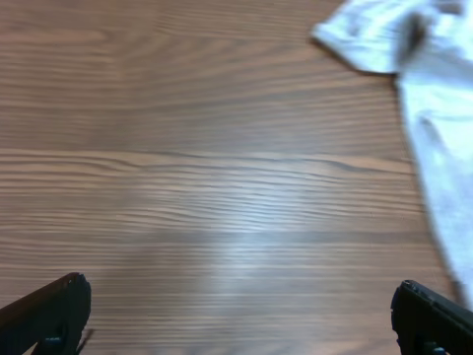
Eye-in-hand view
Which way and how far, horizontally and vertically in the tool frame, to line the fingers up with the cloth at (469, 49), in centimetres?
right by 25.6, then up by 4.5

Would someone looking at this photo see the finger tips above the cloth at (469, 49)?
no

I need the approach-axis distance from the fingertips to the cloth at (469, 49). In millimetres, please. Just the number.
316

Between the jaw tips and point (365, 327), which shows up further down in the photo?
point (365, 327)

